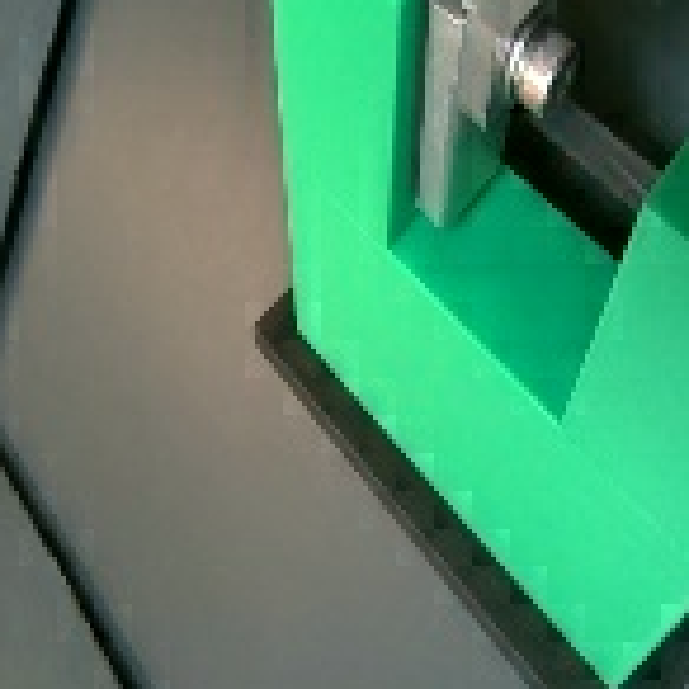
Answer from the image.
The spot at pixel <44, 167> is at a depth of 30.6 cm.
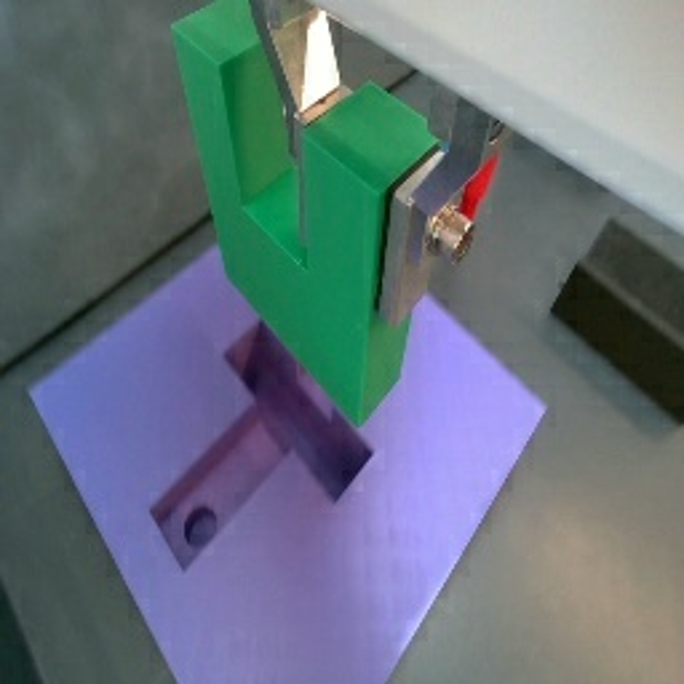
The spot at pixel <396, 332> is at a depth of 16.8 cm.
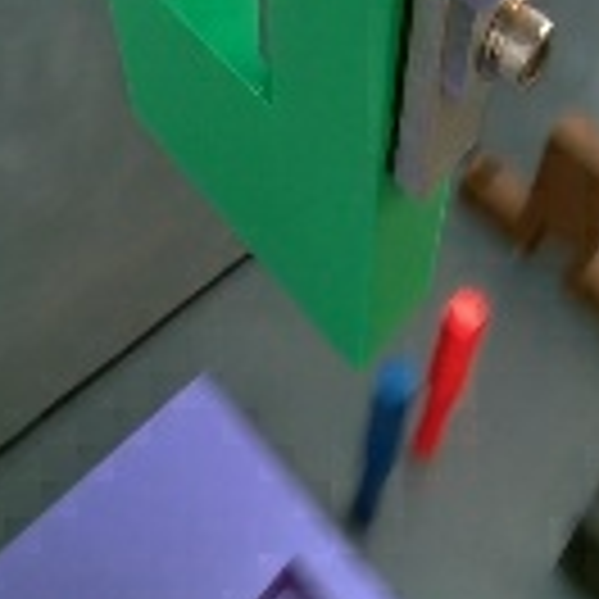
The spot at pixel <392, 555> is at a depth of 43.9 cm.
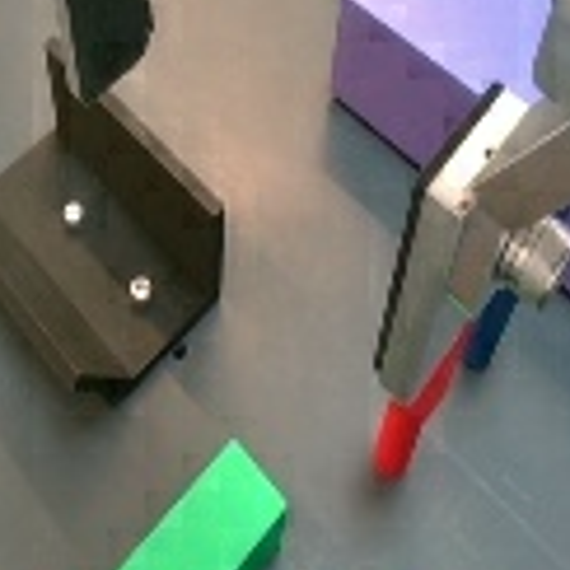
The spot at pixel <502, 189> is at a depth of 11.0 cm.
